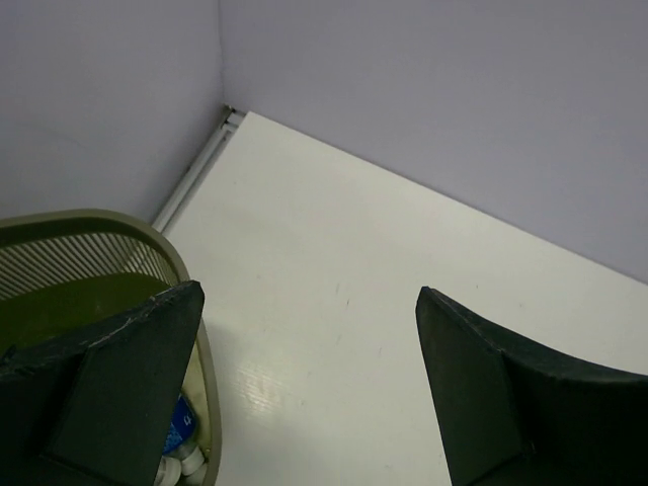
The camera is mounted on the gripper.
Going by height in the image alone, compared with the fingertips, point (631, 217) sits higher.
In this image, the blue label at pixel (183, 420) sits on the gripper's left.
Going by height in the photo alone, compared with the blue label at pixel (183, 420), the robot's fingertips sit higher.
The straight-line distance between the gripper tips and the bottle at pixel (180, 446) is 16.2 inches.
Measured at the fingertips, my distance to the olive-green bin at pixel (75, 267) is 11.9 inches.
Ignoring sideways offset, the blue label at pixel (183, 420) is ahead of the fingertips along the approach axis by 2.2 inches.
